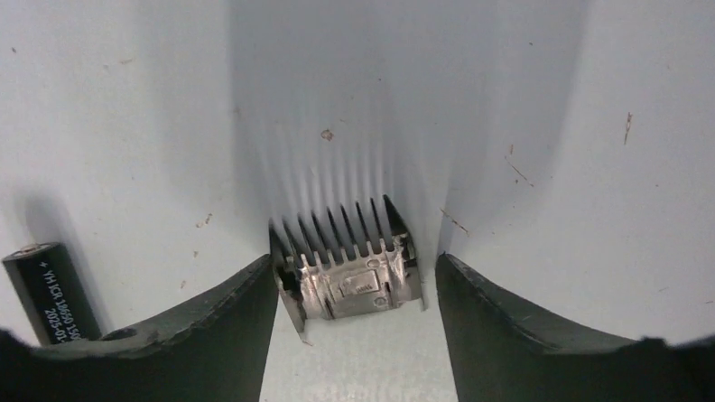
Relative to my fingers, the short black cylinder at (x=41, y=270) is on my left.
